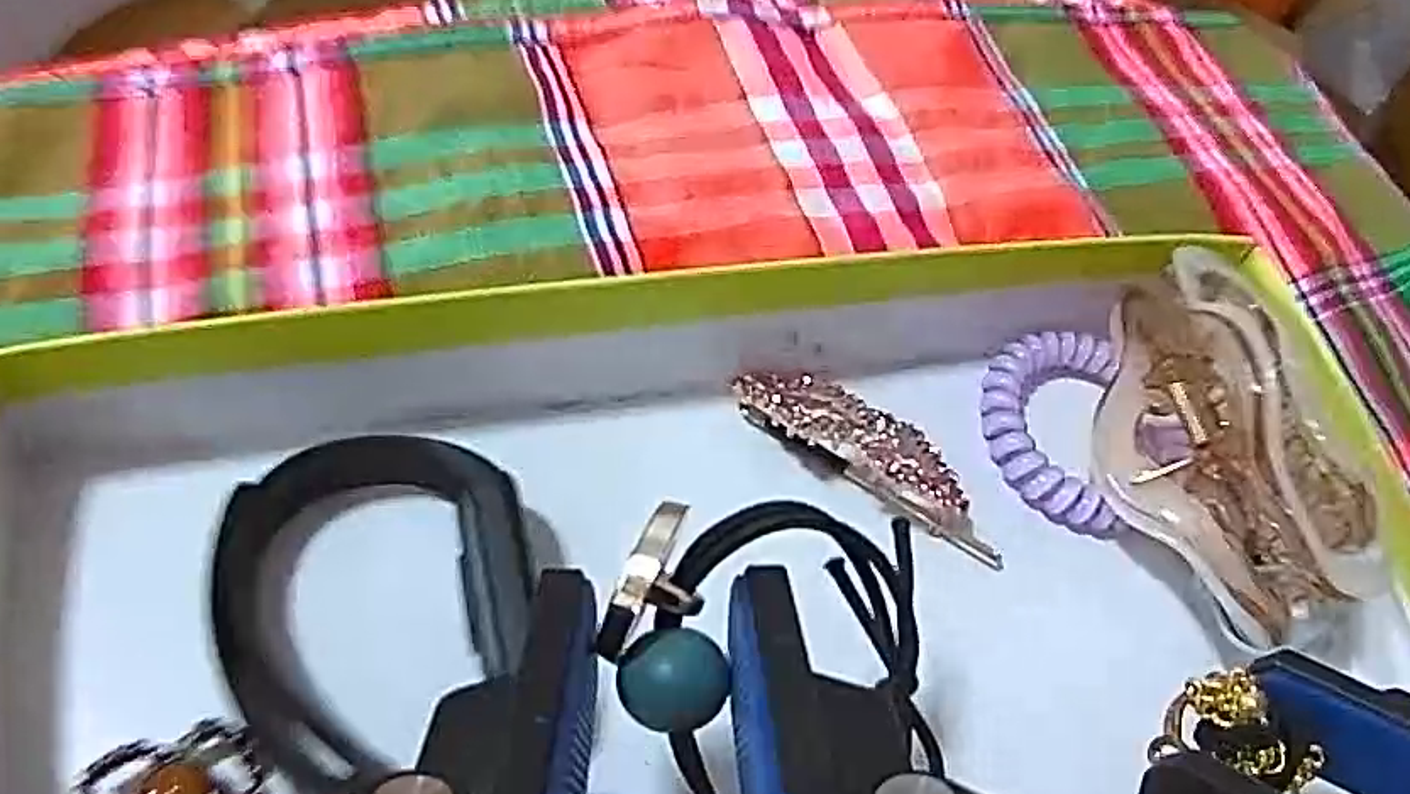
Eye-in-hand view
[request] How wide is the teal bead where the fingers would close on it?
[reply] 1.4 cm
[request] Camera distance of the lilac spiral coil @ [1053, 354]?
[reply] 22.0 cm
